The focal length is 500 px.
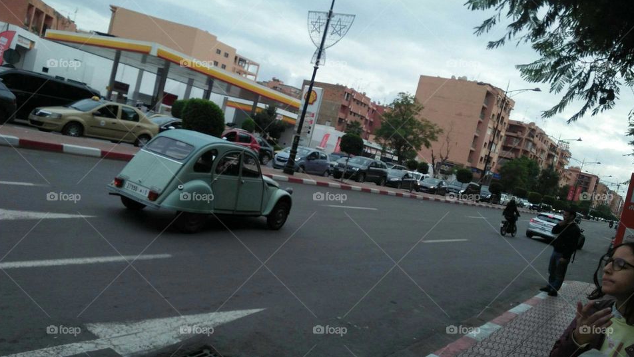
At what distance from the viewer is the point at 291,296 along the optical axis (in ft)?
20.7

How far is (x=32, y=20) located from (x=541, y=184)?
64.1 m

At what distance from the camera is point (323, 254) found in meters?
8.91

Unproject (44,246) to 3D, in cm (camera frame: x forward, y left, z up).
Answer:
(593, 323, -80)

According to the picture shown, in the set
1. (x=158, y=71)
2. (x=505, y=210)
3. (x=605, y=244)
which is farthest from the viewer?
(x=158, y=71)

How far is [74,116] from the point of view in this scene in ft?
55.8

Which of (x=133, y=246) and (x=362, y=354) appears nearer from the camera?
(x=362, y=354)

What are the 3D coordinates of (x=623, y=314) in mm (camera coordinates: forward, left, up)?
(2137, -1310, -582)

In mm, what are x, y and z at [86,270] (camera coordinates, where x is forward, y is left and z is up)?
(5465, 2515, -1001)

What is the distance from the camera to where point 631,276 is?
6.99 feet

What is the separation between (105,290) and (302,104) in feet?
74.1

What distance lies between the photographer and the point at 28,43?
3890 cm

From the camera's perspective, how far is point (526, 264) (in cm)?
1398

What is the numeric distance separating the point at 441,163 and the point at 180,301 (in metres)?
56.8

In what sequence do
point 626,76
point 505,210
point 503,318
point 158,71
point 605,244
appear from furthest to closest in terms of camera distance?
point 158,71
point 605,244
point 505,210
point 503,318
point 626,76

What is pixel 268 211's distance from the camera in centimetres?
965

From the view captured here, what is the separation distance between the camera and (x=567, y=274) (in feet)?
46.5

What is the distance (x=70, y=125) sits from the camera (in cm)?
1708

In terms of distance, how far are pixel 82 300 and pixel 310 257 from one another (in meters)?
4.33

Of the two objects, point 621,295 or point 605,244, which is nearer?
point 621,295

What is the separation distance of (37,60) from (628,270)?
46.4 metres

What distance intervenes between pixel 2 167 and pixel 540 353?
9918 mm
